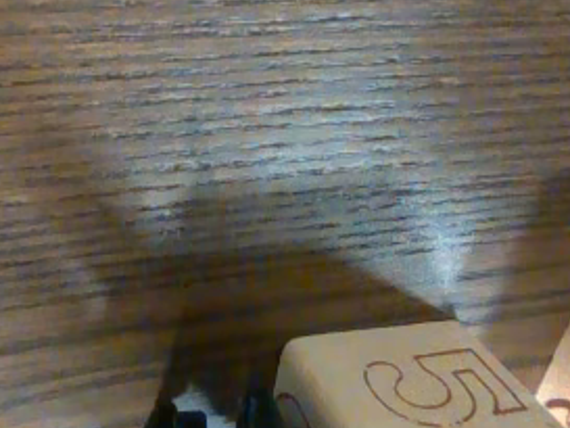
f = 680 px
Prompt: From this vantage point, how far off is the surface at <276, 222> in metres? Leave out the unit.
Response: 0.087

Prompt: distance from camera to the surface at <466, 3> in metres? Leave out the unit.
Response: 0.083

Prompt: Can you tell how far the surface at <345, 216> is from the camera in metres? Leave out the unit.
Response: 0.091

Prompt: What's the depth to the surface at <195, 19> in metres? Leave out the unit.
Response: 0.071

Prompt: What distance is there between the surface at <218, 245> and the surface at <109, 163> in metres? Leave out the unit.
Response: 0.018

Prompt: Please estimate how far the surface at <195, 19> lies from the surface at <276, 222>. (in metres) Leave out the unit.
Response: 0.028

